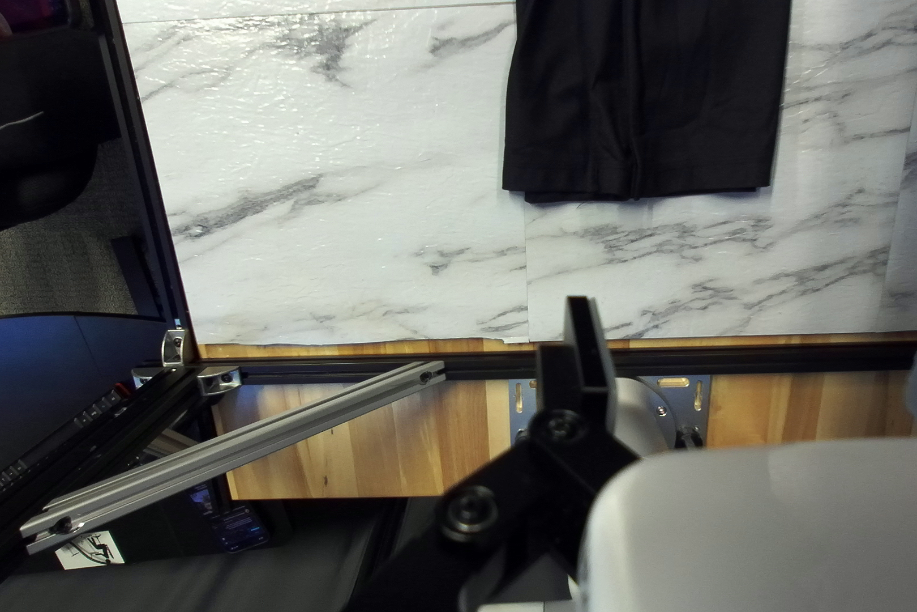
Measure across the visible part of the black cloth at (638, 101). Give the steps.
Actual span ≈ 20.8 cm
Opposite edges: (507, 101), (779, 101)
Apparent span = 779 - 507 = 272 px
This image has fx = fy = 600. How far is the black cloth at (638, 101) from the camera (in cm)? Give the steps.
Depth = focal length × actual span / apparent span = 600 × 20.8 / 272 = 45.9 cm
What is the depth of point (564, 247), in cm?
51.1
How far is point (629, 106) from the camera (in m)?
0.454
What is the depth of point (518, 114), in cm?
46.5
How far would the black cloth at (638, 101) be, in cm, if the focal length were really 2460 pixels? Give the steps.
Depth = focal length × actual span / apparent span = 2460 × 20.8 / 272 = 188.1 cm
